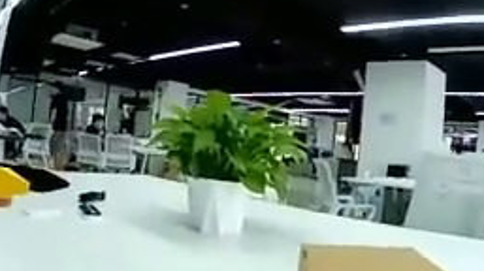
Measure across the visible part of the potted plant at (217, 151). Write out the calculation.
Real size ≈ 27.3 cm
Edge pixels: (177, 110), (257, 193)
Size in the image = √((257 - 177)² + (193 - 110)²) = 115 px
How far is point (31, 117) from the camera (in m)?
5.104
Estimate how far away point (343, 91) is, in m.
5.467
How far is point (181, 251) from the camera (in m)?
0.718
